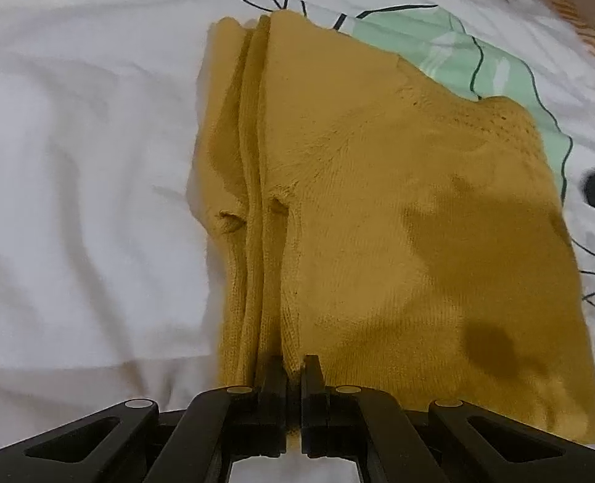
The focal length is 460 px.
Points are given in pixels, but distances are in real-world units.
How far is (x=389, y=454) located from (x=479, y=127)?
209mm

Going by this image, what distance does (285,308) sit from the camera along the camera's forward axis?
5.49 inches

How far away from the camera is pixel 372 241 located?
0.17 m

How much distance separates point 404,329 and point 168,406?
0.274 feet

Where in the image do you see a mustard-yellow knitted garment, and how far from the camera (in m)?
(393,223), 0.178 m

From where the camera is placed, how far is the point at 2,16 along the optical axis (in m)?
0.18

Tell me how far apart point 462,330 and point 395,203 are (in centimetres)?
5.8

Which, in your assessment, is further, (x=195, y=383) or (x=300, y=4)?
(x=300, y=4)

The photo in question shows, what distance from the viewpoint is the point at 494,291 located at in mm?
179

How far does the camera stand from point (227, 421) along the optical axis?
3.48 inches

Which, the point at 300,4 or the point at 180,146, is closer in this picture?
the point at 180,146

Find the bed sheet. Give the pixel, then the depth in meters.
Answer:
(23, 130), 0.148 meters

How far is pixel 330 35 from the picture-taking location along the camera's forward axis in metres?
0.23

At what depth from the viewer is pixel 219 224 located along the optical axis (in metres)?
0.17

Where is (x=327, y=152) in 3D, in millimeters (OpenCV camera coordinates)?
(12, -36, 181)

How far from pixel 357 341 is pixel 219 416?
0.226ft

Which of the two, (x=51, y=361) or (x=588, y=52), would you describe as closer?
(x=51, y=361)

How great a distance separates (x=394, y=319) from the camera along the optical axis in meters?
0.16

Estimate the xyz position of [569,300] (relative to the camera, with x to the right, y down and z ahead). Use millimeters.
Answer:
(130, 27, 191)
